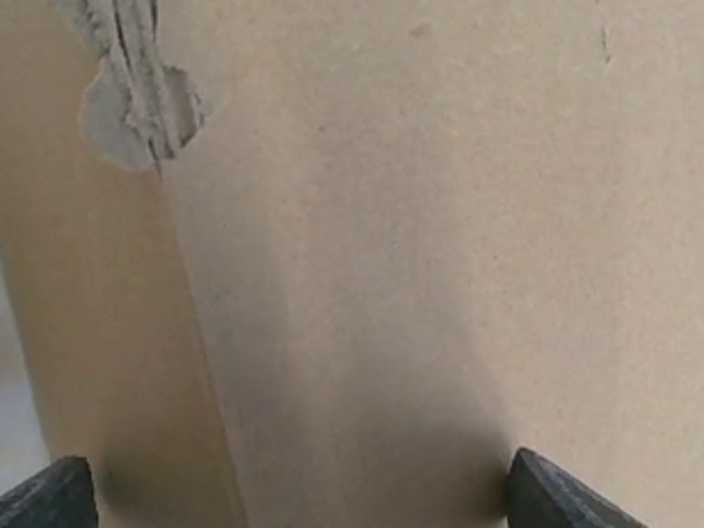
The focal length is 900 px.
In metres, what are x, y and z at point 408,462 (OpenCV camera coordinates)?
(0.008, 0.029, 0.131)

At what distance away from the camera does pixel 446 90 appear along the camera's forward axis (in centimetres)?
13.1

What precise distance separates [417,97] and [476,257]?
26 millimetres

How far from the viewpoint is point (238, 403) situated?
114mm

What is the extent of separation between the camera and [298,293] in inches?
4.66

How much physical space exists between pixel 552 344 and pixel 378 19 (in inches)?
2.33

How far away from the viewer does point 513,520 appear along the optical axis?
0.458 ft

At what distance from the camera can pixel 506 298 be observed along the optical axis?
14.0 cm

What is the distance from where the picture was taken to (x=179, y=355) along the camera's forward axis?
0.115 metres

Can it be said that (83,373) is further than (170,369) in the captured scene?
Yes

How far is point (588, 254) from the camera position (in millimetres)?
151

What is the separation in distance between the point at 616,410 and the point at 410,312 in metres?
0.051

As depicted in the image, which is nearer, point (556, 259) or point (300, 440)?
point (300, 440)

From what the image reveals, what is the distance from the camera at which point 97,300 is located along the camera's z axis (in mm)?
128

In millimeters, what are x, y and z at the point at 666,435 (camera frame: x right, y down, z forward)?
(59, 32, 166)

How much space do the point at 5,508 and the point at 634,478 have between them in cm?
10.9

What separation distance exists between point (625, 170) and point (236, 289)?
0.076 m

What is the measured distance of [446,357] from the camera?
134mm

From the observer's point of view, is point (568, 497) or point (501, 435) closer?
point (568, 497)

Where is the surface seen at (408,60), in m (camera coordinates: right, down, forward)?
(0.008, -0.028, 0.127)
